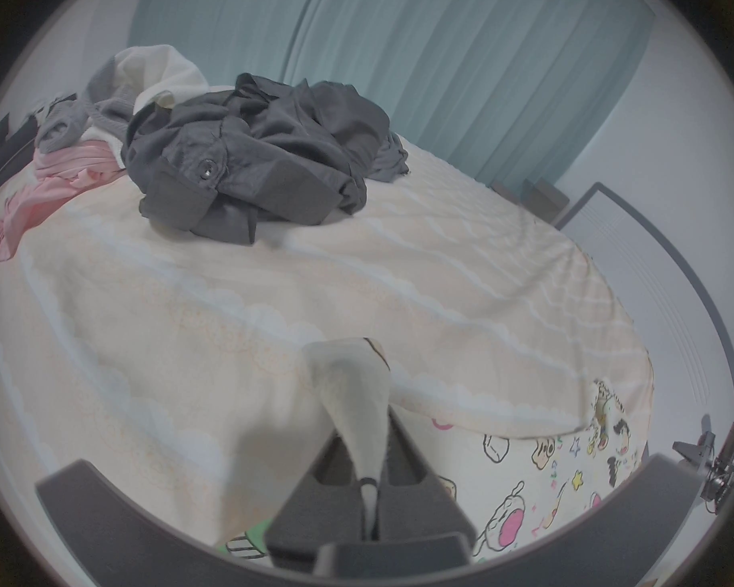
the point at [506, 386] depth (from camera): 15.2 centimetres
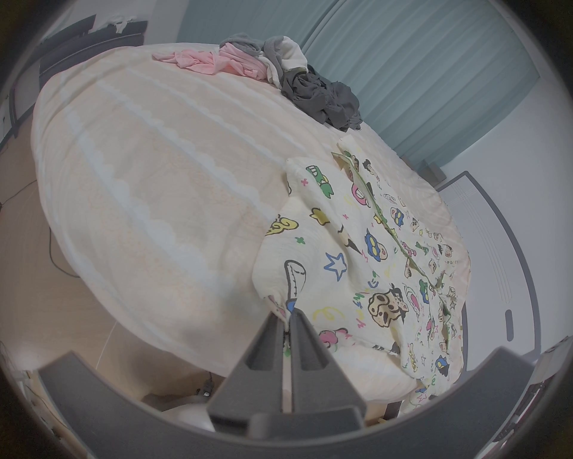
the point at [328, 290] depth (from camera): 12.4 centimetres
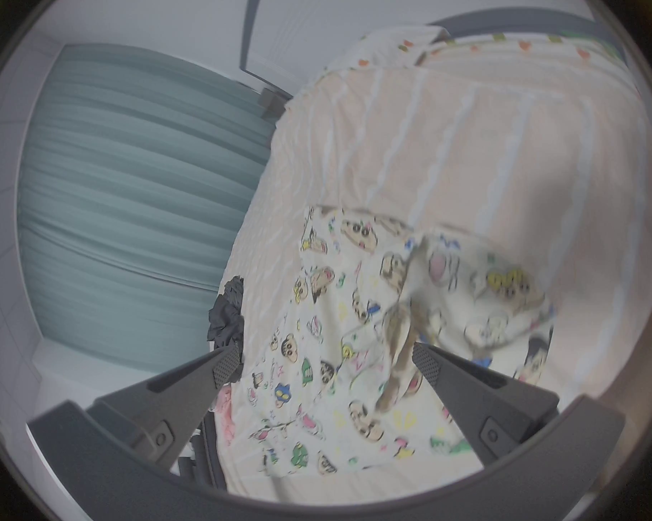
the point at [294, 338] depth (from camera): 32.7 centimetres
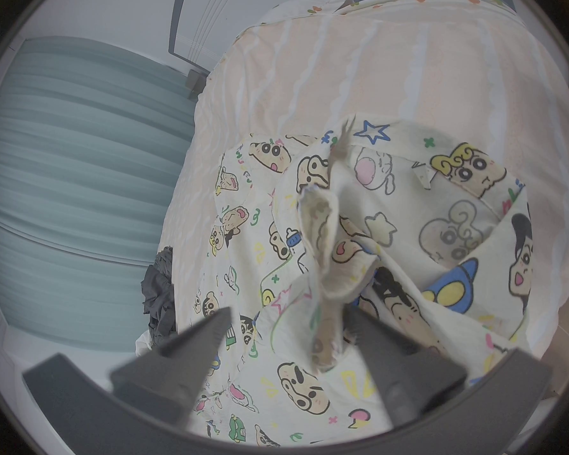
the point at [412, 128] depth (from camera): 8.7 centimetres
